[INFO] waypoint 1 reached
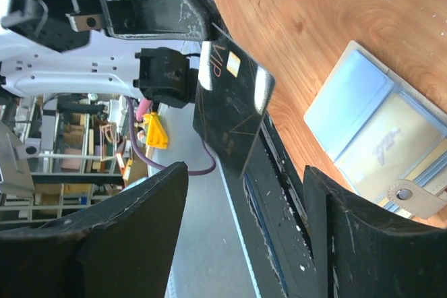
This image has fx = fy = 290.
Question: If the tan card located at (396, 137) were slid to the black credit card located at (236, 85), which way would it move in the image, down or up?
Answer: up

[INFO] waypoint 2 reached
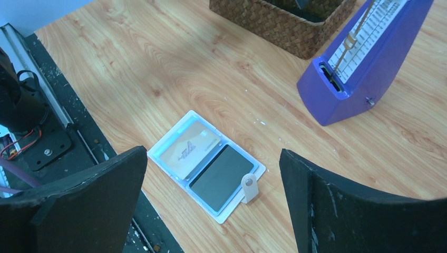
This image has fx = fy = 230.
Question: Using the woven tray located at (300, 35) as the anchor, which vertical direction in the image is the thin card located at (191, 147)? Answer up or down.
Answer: down

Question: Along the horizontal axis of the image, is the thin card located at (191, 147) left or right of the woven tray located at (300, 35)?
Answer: left

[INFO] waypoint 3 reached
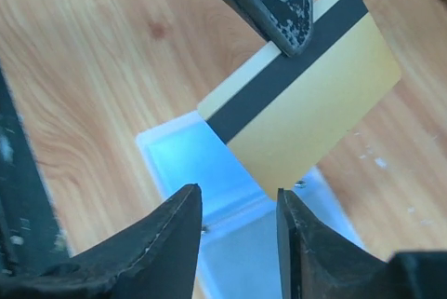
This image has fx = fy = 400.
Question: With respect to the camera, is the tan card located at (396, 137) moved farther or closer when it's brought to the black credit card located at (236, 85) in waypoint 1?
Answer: closer

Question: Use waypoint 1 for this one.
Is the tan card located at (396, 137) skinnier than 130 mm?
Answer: yes

